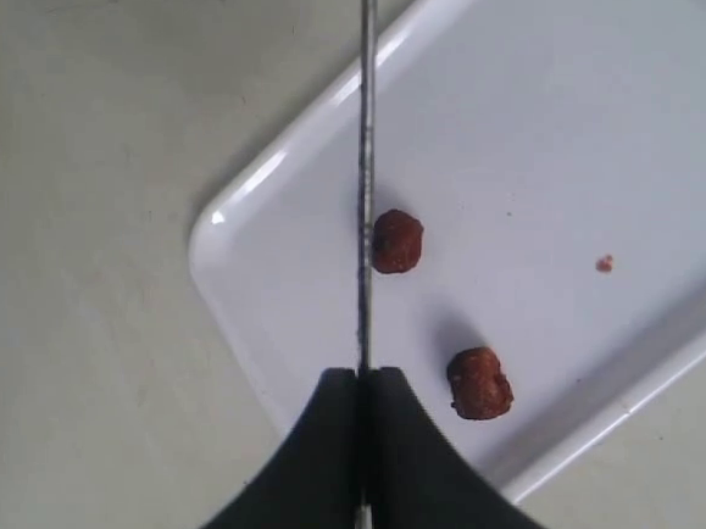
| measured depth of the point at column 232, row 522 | 0.069 meters |
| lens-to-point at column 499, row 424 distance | 0.228 meters |
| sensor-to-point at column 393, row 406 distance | 0.098 meters |
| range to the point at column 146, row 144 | 0.354 meters |
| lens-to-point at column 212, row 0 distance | 0.360 meters |
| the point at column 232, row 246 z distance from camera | 0.304 meters |
